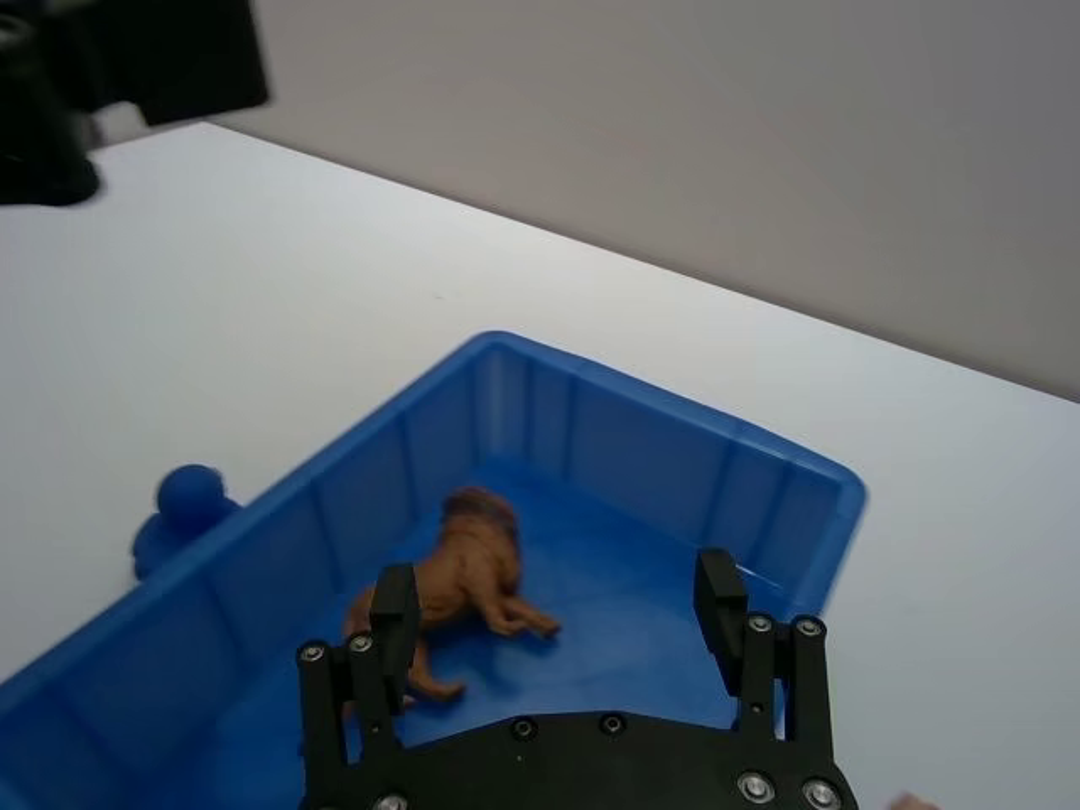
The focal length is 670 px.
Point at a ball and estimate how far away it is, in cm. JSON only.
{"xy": [188, 500], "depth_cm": 27.7}
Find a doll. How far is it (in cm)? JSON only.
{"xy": [468, 562], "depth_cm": 25.7}
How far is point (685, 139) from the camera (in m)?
0.467
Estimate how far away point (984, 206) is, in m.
0.386
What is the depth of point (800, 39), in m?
0.395
